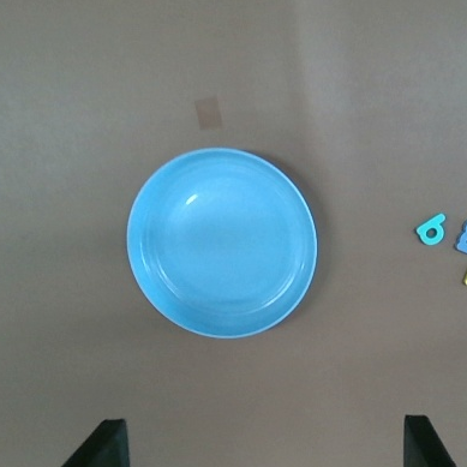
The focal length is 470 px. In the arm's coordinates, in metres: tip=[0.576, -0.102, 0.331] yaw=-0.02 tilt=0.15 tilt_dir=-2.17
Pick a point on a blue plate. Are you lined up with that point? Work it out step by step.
Blue plate: pixel (223, 245)
Where the gripper would land: (312, 247)
Error right in the picture: about -0.095 m
Error up in the picture: about -0.002 m
Picture right, in the arm's axes = (cos(yaw), sin(yaw)) = (cos(-0.02), sin(-0.02)) = (1.000, -0.020)
Picture up, in the arm's axes = (-sin(yaw), cos(yaw)) = (0.020, 1.000)
Move = error right * picture right + error up * picture up = -0.095 * (1.000, -0.020) + (-0.002) * (0.020, 1.000) = (-0.095, 0.000) m
Target = tip + move = (0.576, -0.102) + (-0.095, 0.000) = (0.481, -0.102) m
Length of the move = sqrt((-0.095)^2 + 0.000^2) = 0.095 m
Lined up (within 0.02 m)? 0.095 >= 0.02, so no
